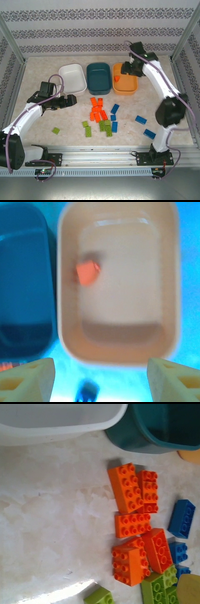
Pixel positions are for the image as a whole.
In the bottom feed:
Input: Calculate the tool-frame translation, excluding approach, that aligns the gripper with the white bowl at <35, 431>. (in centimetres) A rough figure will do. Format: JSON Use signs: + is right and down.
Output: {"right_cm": -4, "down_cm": -7}
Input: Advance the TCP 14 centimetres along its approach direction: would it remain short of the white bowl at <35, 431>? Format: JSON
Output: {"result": false}
